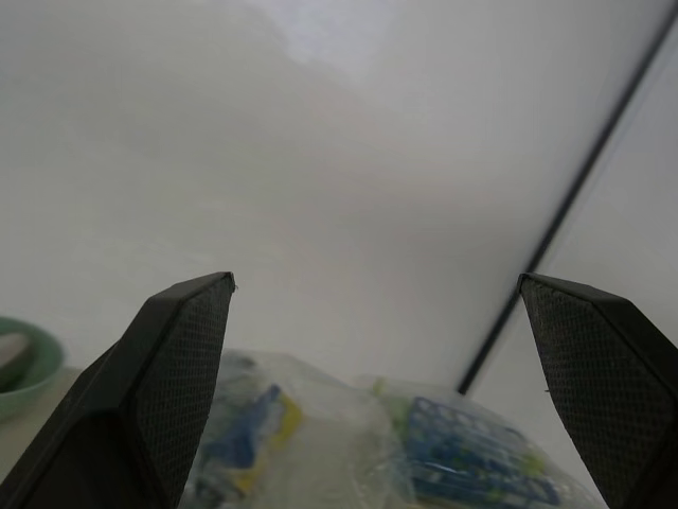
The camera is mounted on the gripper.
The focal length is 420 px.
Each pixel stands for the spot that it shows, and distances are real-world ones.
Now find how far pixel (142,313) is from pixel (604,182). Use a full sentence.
The direct distance between pixel (604,182) and pixel (142,313) works out to 922 mm.

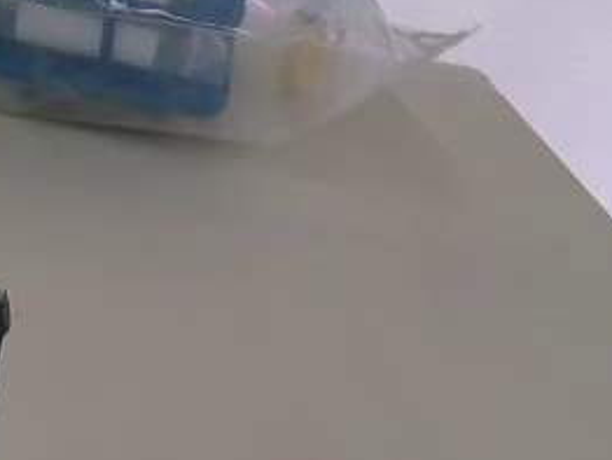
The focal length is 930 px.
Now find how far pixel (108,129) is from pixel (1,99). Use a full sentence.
The direct distance between pixel (1,99) and pixel (108,129) works out to 56 mm.

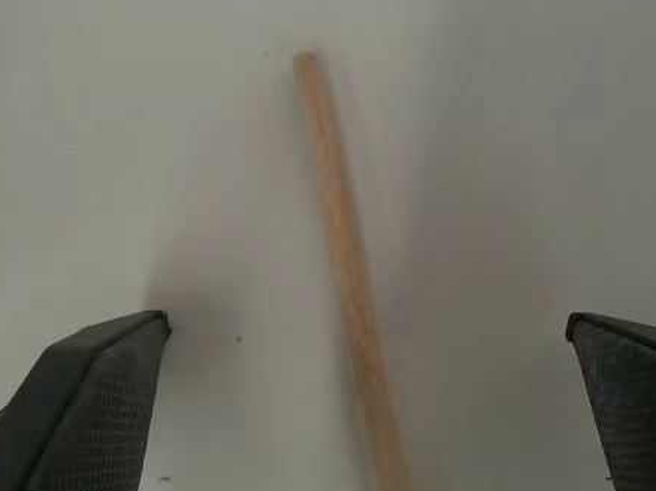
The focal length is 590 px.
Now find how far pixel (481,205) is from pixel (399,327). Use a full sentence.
The direct distance between pixel (399,327) and pixel (481,205) works out to 28 mm.

